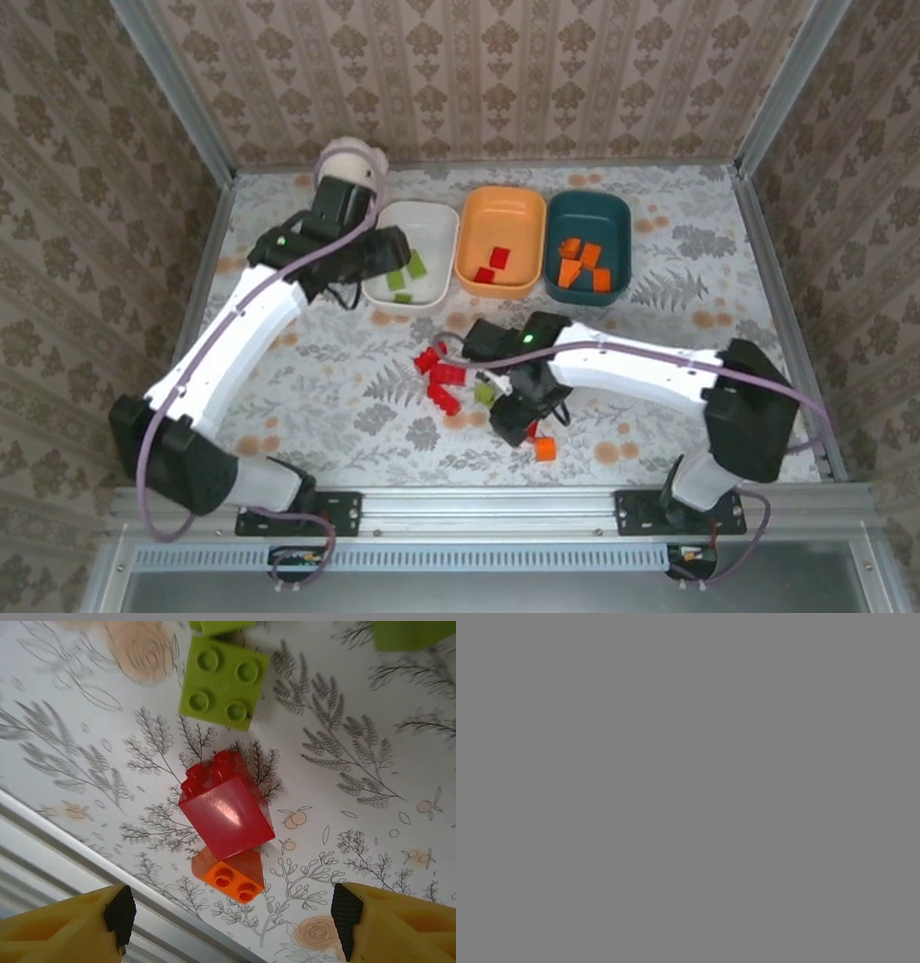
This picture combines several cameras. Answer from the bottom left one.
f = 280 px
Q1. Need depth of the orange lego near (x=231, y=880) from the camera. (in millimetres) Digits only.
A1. 148

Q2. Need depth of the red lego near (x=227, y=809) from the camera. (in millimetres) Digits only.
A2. 125

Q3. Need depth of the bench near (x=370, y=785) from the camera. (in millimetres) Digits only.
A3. 155

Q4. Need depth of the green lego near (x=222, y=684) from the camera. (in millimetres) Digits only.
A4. 112

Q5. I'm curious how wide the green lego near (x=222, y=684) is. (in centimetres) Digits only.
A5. 3.1

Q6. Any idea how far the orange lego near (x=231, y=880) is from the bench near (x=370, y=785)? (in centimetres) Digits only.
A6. 9.3

